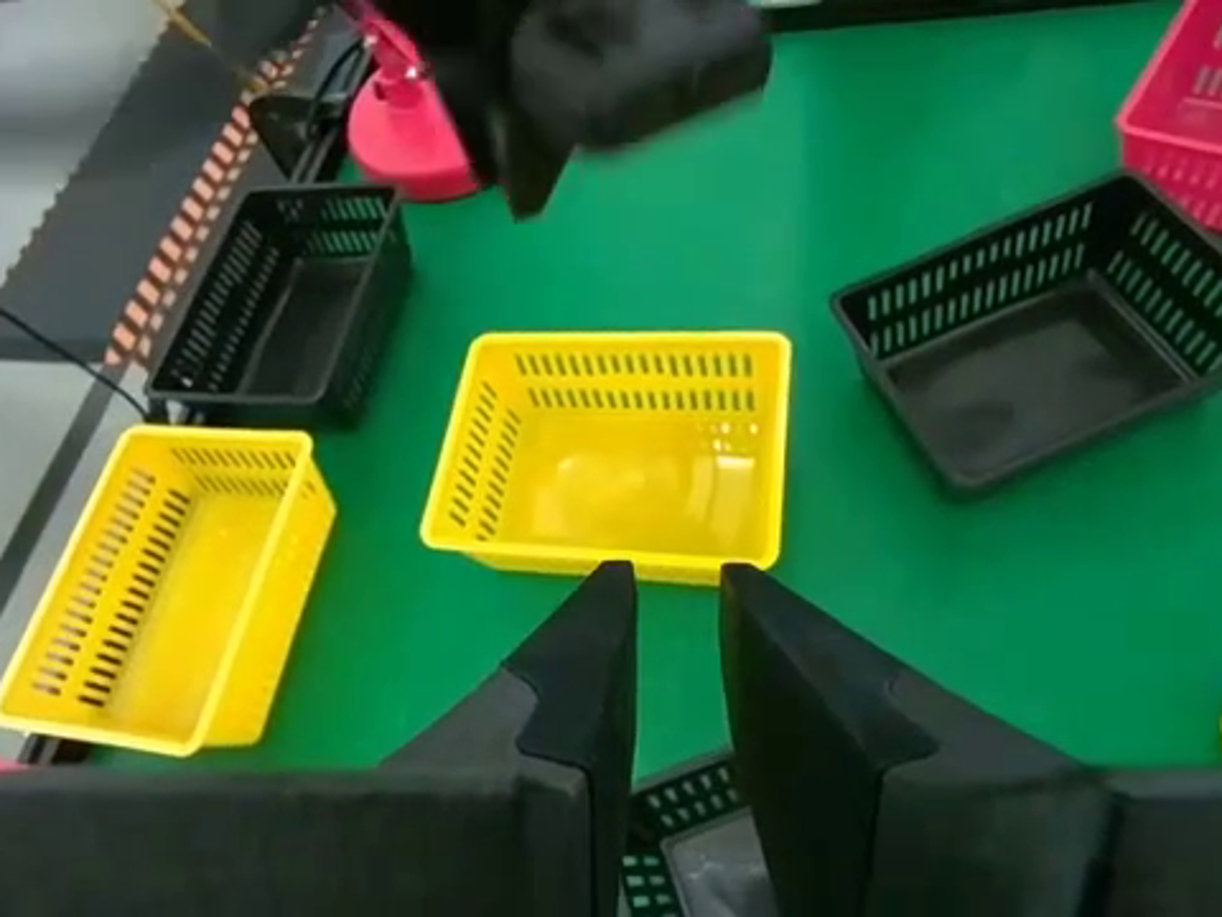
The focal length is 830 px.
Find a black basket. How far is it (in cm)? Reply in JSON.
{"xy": [288, 314], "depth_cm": 51.5}
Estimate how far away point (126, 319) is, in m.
1.788
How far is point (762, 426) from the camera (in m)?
0.394
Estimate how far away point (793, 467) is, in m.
0.397
